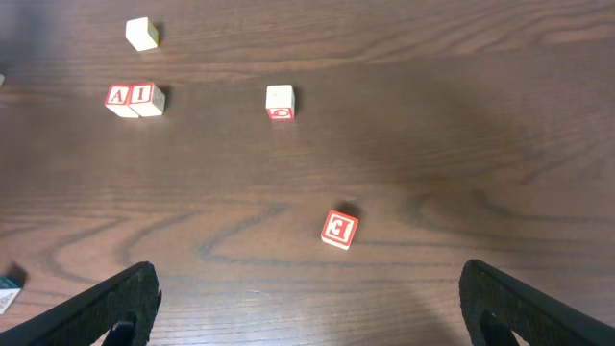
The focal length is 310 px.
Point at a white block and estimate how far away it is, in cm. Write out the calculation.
Position in the image: (141, 33)
Opposite edges: (126, 37), (157, 31)
Size in the image = sqrt((157 - 126)^2 + (37 - 31)^2) = 32 px
Real size ≈ 4.2 cm
Depth = focal length * real size / size in the image = 310 * 4.2 / 32 = 40.7 cm
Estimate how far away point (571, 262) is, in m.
0.308
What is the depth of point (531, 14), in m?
0.408
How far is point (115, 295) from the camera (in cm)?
7.8
